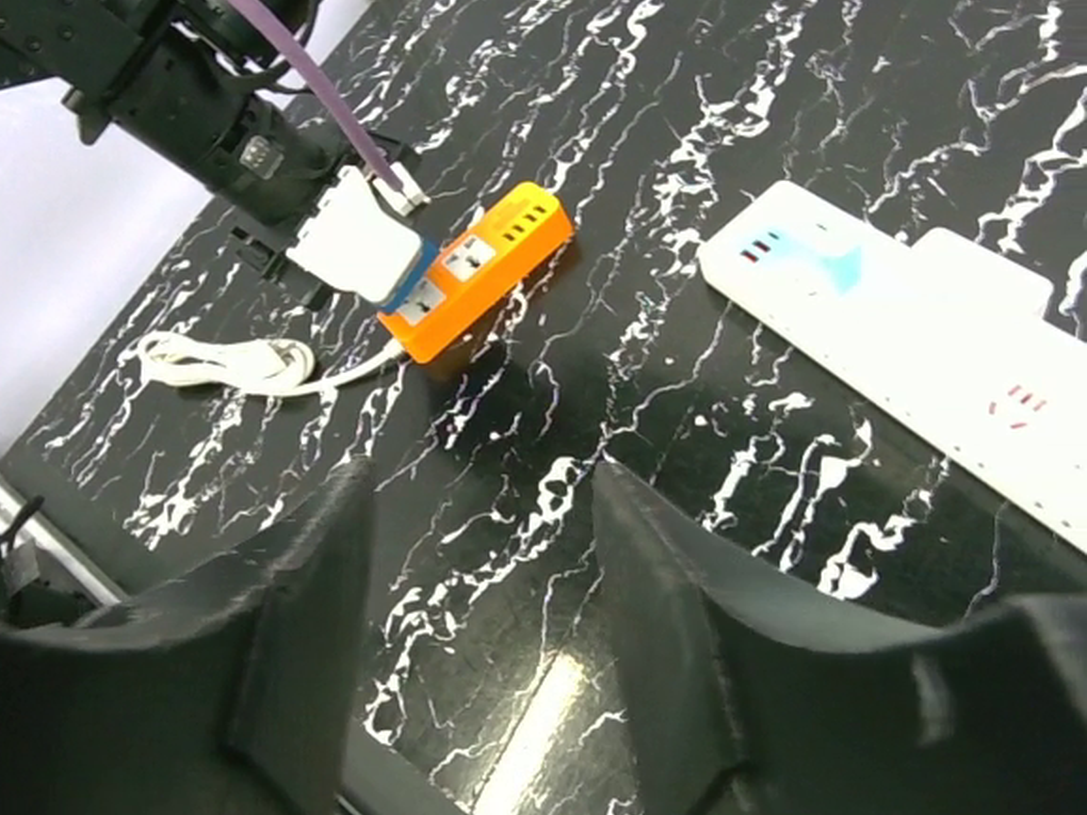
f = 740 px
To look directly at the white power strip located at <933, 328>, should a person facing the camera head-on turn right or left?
Left.
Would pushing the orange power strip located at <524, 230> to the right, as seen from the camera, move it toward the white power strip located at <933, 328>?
Yes.
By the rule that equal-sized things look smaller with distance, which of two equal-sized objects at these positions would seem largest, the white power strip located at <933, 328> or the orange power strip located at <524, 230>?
The white power strip.
